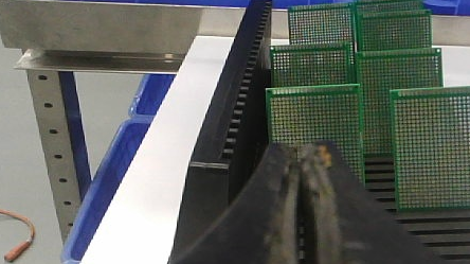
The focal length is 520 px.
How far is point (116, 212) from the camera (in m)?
0.354
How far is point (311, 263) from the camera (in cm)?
9.5
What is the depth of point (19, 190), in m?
1.474
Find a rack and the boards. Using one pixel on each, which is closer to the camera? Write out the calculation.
Rack: at (211, 193), depth ≈ 25.8 cm
Boards: at (439, 146), depth ≈ 31.9 cm
Depths: 25.8 < 31.9
Answer: rack
